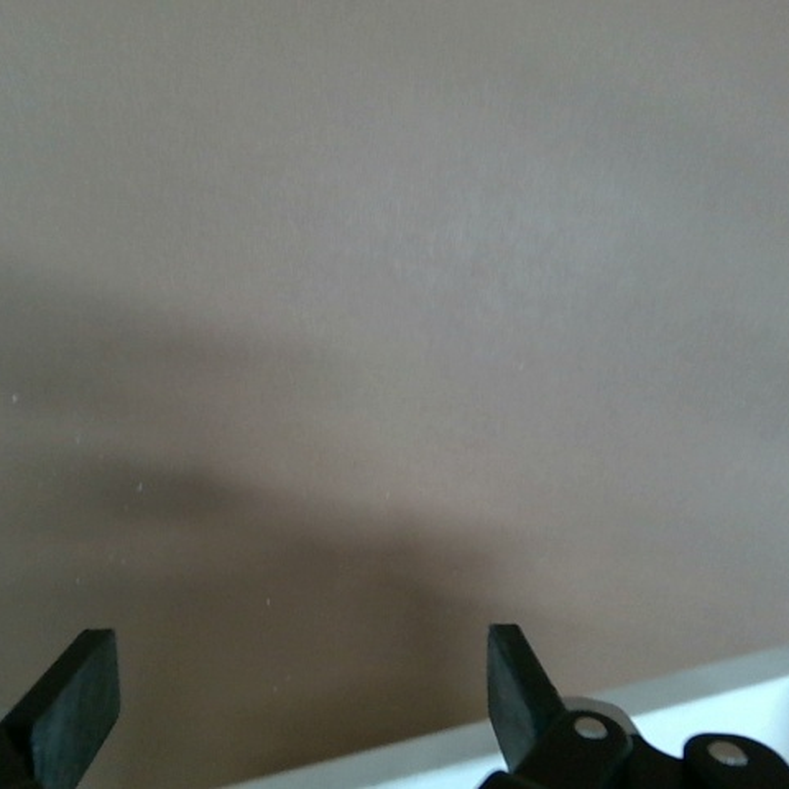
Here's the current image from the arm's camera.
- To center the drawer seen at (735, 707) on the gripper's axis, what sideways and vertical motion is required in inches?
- 6.3 inches to the right, then 2.5 inches down
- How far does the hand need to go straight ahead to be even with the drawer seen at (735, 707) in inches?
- 2.9 inches
